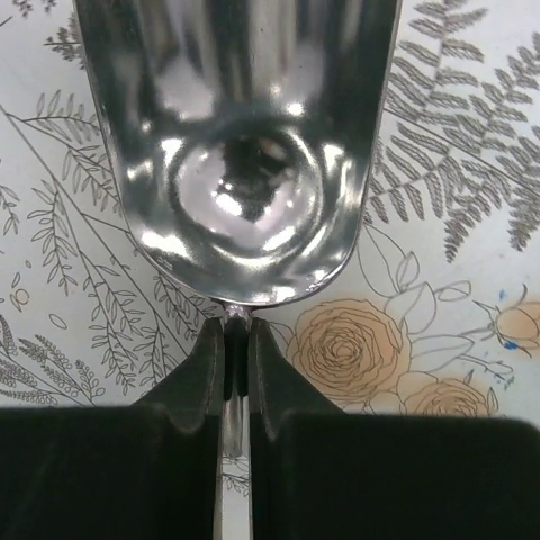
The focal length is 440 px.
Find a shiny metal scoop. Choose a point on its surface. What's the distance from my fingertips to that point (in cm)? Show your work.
Where the fingertips would meet: at (239, 332), depth ≈ 14.9 cm
Shiny metal scoop: at (239, 104), depth ≈ 10.9 cm
Ahead = object depth - fingertip depth = 10.9 - 14.9 = -4.0 cm
Right of the fingertips ≈ 0.0 cm
Down from the fingertips ≈ -6.1 cm
Total distance = √(ahead² + right² + down²) = √((-4.0)² + 0.0² + (-6.1)²) = 7.3 cm
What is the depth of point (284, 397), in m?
0.082
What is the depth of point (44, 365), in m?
0.175
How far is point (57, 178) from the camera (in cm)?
15.0
